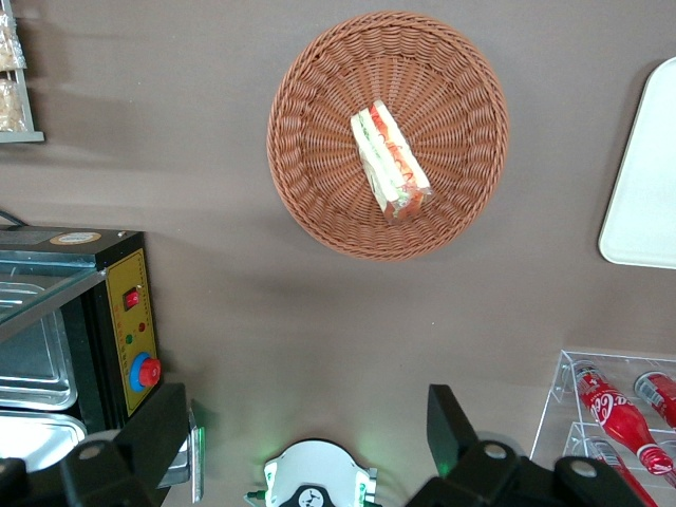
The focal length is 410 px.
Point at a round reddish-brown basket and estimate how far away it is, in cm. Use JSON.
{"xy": [317, 190], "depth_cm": 56.6}
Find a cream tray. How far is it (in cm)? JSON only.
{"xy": [646, 180], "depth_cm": 54.2}
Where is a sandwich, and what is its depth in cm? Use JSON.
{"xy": [388, 158], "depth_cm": 46.0}
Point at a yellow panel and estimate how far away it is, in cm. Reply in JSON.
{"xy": [132, 338], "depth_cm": 58.7}
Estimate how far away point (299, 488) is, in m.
0.626
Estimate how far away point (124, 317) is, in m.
0.563
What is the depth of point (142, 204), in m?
0.603
